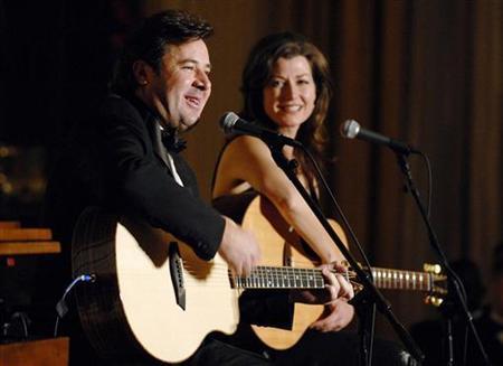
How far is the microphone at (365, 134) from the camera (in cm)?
607.8
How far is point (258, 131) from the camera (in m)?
5.473
